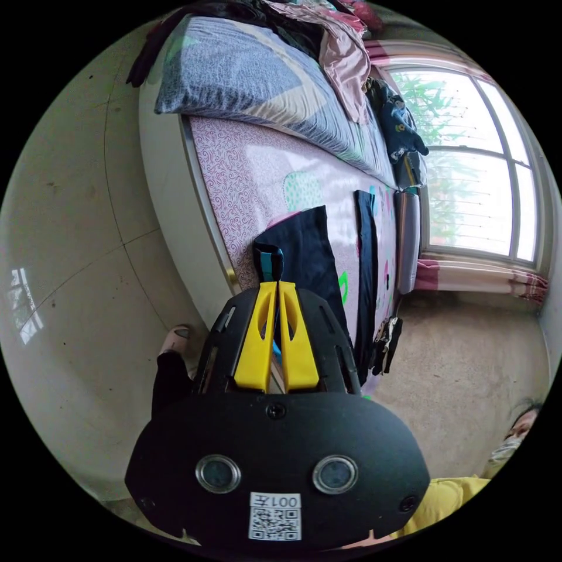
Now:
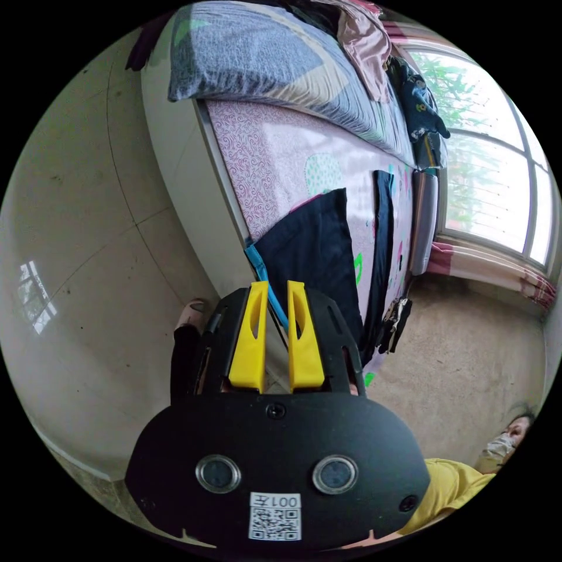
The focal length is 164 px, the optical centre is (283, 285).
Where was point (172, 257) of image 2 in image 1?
[158, 280]
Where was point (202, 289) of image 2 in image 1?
[187, 315]
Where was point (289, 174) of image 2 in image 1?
[267, 190]
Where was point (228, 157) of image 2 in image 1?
[206, 170]
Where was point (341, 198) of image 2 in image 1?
[321, 215]
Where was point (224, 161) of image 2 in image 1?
[202, 174]
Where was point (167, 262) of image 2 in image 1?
[152, 285]
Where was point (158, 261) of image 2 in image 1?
[144, 283]
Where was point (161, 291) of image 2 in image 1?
[145, 314]
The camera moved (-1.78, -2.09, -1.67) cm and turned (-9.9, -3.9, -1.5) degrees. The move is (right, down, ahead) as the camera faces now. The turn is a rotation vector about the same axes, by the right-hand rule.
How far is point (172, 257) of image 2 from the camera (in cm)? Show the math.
Same point in image 1: (158, 280)
Lens distortion: too large to triangulate
Depth by eye ~ 90.4 cm
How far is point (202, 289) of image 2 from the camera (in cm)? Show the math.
Same point in image 1: (187, 315)
Lens distortion: too large to triangulate
Depth by eye ~ 109.8 cm
